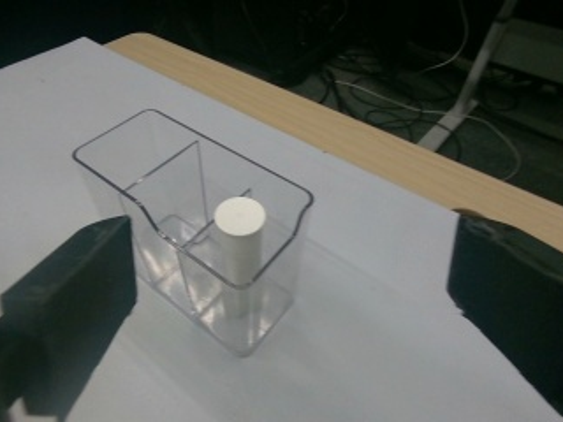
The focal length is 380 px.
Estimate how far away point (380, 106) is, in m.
1.524
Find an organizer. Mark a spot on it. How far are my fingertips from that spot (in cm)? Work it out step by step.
Where the fingertips would meet: pixel (286, 232), depth: about 11.2 cm
Organizer: pixel (162, 173), depth: about 22.0 cm
Forward = object depth - fingertip depth = 22.0 - 11.2 = 10.8 cm
Right of the fingertips: about -6.2 cm
Down from the fingertips: about -2.8 cm
Total distance = sqrt(forward^2 + right^2 + down^2) = sqrt(10.8^2 + (-6.2)^2 + (-2.8)^2) = 12.8 cm
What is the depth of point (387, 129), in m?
1.427
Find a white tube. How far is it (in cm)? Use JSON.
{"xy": [240, 211], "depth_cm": 20.2}
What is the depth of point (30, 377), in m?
0.060
